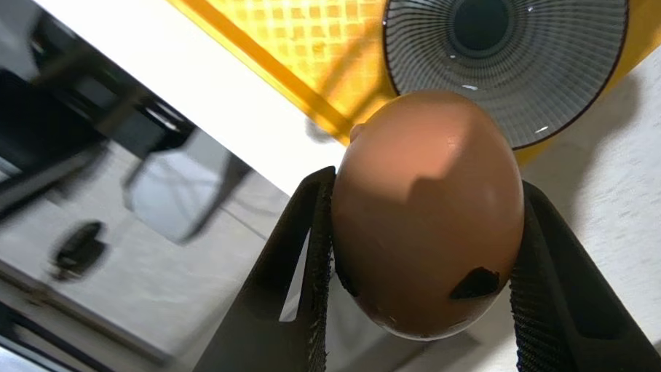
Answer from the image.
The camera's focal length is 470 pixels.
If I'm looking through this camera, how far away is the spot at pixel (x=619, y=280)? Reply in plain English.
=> Looking through the camera, the spot at pixel (x=619, y=280) is about 32.1 cm away.
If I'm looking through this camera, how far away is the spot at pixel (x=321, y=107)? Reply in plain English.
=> Looking through the camera, the spot at pixel (x=321, y=107) is about 28.9 cm away.
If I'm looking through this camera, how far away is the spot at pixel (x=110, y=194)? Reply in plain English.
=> Looking through the camera, the spot at pixel (x=110, y=194) is about 131.1 cm away.
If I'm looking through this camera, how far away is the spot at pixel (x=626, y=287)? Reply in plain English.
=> Looking through the camera, the spot at pixel (x=626, y=287) is about 32.3 cm away.
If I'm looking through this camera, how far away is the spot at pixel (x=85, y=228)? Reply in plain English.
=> Looking through the camera, the spot at pixel (x=85, y=228) is about 136.3 cm away.
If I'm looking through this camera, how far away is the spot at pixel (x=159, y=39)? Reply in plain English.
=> Looking through the camera, the spot at pixel (x=159, y=39) is about 29.3 cm away.
